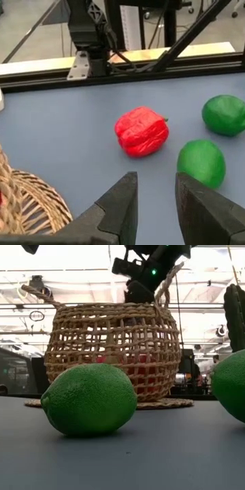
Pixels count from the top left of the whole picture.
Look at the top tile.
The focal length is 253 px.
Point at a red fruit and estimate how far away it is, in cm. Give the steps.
Pixel: (142, 131)
Edge pixels: (119, 142), (165, 120)
Span in the image = sqrt((165 - 119)^2 + (142 - 120)^2) = 51 px
True span ≈ 8.4 cm
Depth = focal length * true span / span in the image = 253 * 8.4 / 51 = 41.7 cm
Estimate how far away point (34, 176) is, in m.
0.415
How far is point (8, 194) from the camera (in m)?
0.281
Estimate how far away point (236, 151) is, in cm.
42.0
